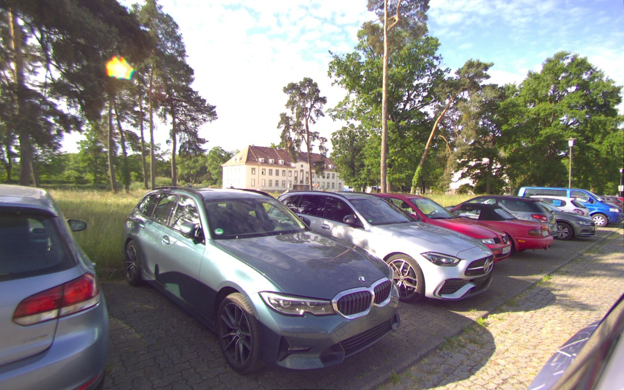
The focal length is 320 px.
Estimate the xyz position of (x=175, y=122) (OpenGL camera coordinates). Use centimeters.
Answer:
(-1733, 874, -4239)

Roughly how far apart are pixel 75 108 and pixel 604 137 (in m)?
71.3

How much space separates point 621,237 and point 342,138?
213 ft

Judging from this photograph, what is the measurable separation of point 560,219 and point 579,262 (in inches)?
198

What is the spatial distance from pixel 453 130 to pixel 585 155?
27.1 m

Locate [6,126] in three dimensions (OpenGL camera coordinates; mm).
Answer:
(-5309, 1103, -5692)

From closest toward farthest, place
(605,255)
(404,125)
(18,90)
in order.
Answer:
1. (605,255)
2. (18,90)
3. (404,125)

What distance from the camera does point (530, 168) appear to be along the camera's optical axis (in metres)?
60.0

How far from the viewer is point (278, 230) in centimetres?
409

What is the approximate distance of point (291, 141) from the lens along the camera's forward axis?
59512 mm

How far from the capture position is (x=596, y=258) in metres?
8.00

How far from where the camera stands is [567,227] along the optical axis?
11.4 metres

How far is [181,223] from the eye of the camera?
4.04 metres

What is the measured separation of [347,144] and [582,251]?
223ft

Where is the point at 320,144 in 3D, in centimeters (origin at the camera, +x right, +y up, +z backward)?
(245, 855, -6068)

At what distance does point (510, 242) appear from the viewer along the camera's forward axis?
254 inches

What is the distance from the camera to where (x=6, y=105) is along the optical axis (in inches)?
349

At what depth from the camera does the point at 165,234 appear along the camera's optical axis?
12.8 ft

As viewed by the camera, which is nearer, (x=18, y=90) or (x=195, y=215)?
(x=195, y=215)

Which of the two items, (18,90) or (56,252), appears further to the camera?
(18,90)

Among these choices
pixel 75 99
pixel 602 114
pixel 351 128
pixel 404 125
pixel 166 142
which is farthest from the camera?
pixel 351 128

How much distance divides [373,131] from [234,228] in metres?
48.6

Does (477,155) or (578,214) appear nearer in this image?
(578,214)
